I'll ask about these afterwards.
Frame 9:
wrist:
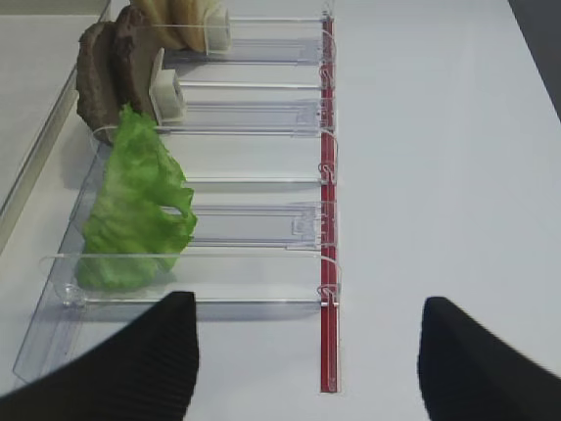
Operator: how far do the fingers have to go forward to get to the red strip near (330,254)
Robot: 7.8 inches
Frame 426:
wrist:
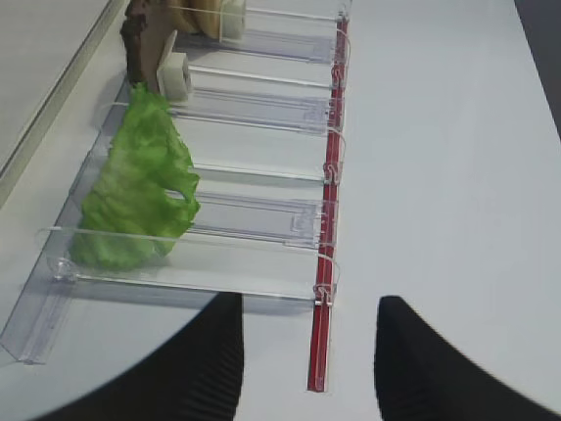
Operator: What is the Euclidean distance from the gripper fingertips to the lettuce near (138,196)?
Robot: 8.0 inches
